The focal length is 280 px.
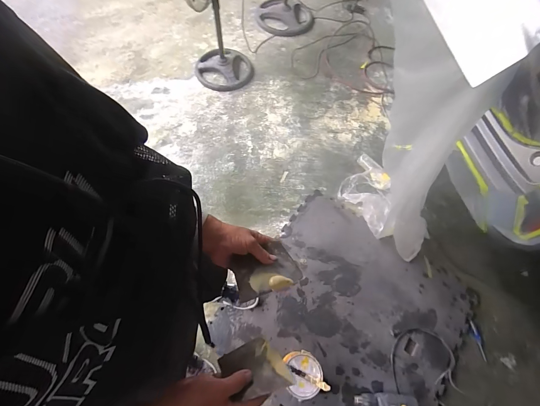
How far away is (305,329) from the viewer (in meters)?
1.34

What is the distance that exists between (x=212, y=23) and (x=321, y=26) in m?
0.92

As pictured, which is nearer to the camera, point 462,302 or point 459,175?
point 459,175

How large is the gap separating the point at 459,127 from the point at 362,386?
1145mm

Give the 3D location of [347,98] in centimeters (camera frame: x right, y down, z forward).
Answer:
(56.7, -76.5, 208.4)

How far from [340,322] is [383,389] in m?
0.33

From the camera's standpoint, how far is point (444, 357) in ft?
4.22

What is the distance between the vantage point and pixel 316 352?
128.2cm

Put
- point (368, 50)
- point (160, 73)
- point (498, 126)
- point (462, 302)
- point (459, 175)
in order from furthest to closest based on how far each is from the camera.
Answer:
point (368, 50), point (160, 73), point (462, 302), point (459, 175), point (498, 126)

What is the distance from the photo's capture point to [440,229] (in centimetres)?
163.8

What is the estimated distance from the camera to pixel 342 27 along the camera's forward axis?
239.6 cm

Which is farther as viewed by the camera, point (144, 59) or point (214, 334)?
point (144, 59)

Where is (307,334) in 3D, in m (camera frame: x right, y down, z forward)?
(0.179, 0.621, 1.327)

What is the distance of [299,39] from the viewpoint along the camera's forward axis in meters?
2.38

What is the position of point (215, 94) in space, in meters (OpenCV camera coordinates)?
(-0.385, -0.774, 2.019)

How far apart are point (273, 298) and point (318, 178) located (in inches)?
30.63

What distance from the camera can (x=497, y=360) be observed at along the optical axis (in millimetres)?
1389

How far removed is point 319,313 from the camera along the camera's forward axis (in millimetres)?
1379

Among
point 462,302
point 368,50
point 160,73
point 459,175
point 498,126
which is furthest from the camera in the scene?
point 368,50

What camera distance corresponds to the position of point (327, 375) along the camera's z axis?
1.24 meters

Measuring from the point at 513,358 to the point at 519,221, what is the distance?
80.9cm

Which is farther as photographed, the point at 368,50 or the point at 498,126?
the point at 368,50

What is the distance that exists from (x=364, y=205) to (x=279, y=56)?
137.9 cm
